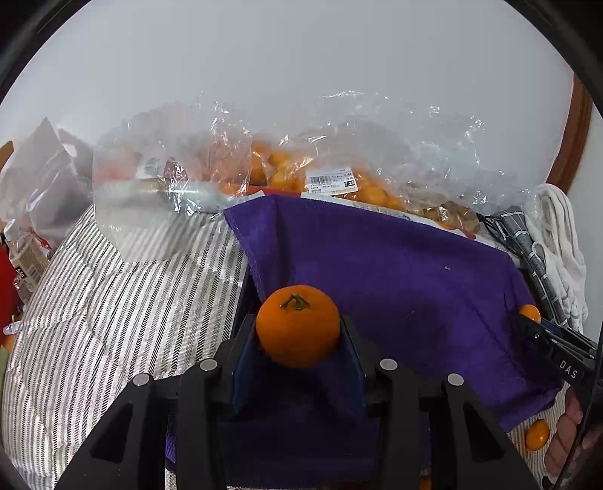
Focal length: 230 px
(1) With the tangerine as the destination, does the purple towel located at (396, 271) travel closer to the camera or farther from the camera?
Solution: Closer.
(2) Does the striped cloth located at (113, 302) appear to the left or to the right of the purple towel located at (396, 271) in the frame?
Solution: Left.
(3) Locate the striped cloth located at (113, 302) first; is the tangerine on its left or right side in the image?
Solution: Right.
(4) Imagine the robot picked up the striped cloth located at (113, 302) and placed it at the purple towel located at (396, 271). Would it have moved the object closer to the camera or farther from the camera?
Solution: Farther.
